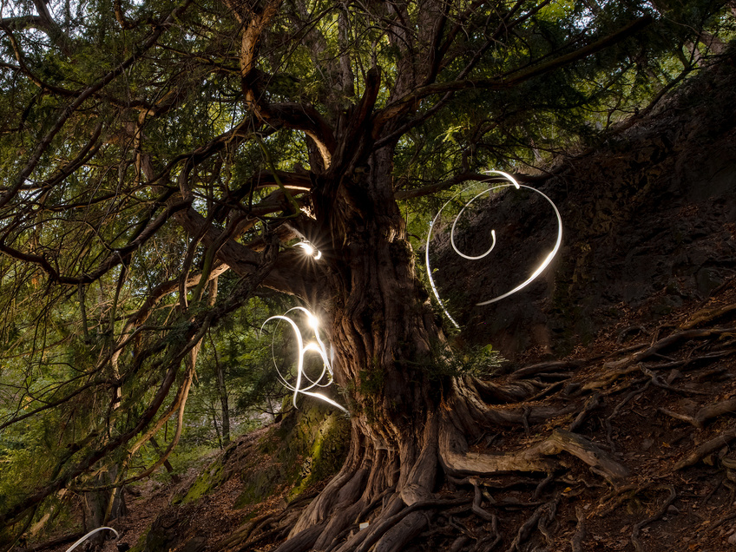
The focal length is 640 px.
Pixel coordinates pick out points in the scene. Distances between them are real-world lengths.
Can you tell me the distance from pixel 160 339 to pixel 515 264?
5912 millimetres

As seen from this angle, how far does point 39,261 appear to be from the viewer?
477 cm

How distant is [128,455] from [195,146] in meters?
3.14

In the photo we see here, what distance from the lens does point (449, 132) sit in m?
8.73

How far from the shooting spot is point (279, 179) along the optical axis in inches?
250

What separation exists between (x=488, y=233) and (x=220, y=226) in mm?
4788

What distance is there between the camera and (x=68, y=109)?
14.0ft

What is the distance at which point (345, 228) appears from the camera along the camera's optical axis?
22.2ft

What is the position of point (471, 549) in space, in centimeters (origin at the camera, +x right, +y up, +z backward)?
(83, -229, -539)

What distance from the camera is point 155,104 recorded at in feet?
17.7

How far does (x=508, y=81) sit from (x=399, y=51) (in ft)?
5.42

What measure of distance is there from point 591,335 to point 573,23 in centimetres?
360

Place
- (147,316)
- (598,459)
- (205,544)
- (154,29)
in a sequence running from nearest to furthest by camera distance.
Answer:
(154,29), (598,459), (147,316), (205,544)

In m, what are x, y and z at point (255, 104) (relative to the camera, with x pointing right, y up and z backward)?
(-0.97, 1.42, -5.43)

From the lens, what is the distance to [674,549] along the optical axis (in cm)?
444

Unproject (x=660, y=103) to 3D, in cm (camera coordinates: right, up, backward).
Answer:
(390, 231, -1019)

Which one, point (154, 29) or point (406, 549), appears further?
point (406, 549)

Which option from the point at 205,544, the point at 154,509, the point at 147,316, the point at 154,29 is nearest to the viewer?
the point at 154,29

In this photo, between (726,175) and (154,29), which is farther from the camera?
(726,175)

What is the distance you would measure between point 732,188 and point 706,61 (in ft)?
5.16

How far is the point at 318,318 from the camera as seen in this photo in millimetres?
7259

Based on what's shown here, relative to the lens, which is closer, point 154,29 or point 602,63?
point 154,29

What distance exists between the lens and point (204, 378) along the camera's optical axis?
9.23m
